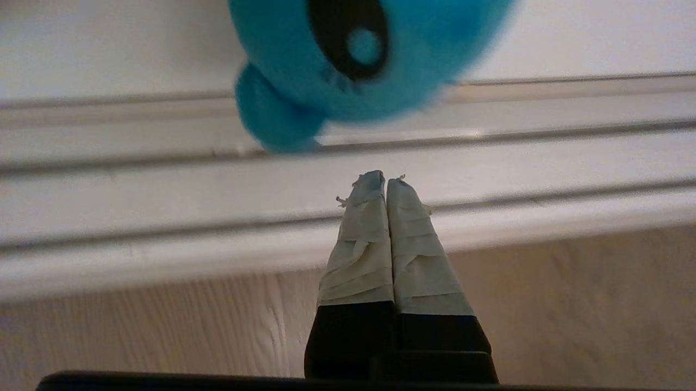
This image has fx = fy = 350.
Identify the one closer to the camera: point (116, 188) or point (603, 194).
A: point (116, 188) B: point (603, 194)
A
How far apart, point to point, are point (142, 295) and point (156, 172)?
A: 5.4 inches B: 3.9 inches C: 2.0 inches D: 2.8 inches
A
How far is point (142, 295) from me, looking through this camera?
A: 10.8 inches B: 5.4 inches C: 2.7 inches
A
How far does point (660, 285) sit from point (82, 239)?
A: 41.1 inches B: 5.3 inches C: 10.5 inches D: 20.8 inches
D
I need the actual distance from point (603, 194) to point (503, 85), not the on-screen one.
A: 9.2 inches B: 4.7 inches
B
What distance is point (156, 172) from the camera at?
A: 3.4 inches B: 34.8 inches C: 7.4 inches D: 16.0 inches
C
Determine whether point (503, 85) or point (660, 285) is closer to the camera.
A: point (503, 85) B: point (660, 285)
A
